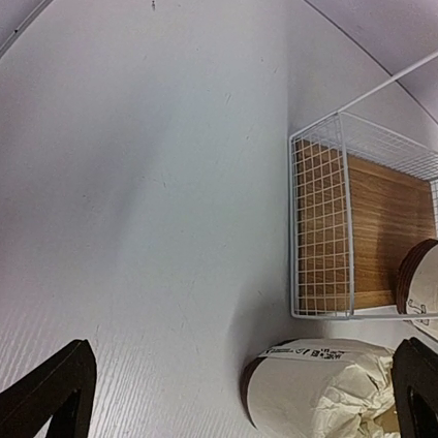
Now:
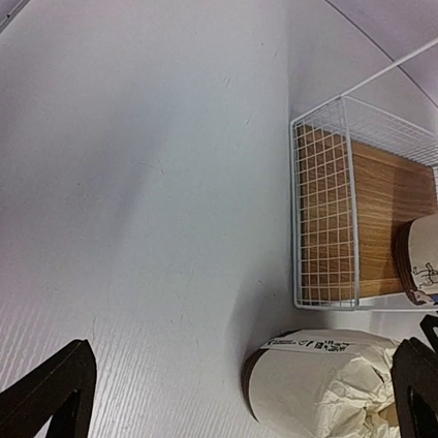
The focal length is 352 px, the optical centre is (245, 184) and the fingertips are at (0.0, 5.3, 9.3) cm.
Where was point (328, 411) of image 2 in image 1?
[324, 417]
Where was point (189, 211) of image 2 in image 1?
[190, 222]
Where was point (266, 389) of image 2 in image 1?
[263, 396]
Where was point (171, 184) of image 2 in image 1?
[172, 196]
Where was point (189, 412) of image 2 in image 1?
[189, 418]
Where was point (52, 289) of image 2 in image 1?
[56, 296]
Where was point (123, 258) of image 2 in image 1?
[125, 267]
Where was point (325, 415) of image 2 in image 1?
[321, 420]
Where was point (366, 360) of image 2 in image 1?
[360, 367]
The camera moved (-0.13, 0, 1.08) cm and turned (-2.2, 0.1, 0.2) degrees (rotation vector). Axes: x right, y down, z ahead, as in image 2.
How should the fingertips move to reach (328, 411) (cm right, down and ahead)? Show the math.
Same point in image 1: (324, 417)
Lens distortion: too large to triangulate
Estimated depth ≈ 20.0 cm
Right of the camera ≈ 5.6 cm
Down from the camera ≈ 15.4 cm
From the fingertips = (right, down, depth) - fingertips = (5.6, 15.4, 20.0) - (0.0, 5.3, 9.3) = (5.6, 10.1, 10.7) cm
Between the fingers? no
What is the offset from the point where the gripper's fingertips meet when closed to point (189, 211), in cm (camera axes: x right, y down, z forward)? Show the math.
Same point in image 1: (190, 222)
Lens distortion: small
Corrected for the turn = (190, 222) rotated by (2.2, -0.1, -0.2) degrees = (190, 209)
Disparity in y = 209 - 211 = -2 px, too small to triangulate
Estimated depth ≈ 30.1 cm
Right of the camera = (x - centre x) * depth / focal length = (189 - 245) * 30.1 / 352 = -4.8 cm
Down from the camera = (y - centre y) * depth / focal length = (211 - 184) * 30.1 / 352 = 2.3 cm
From the fingertips = (right, down, depth) - fingertips = (-4.8, 2.3, 30.1) - (0.0, 5.3, 9.3) = (-4.8, -3.0, 20.8) cm
Between the fingers? no
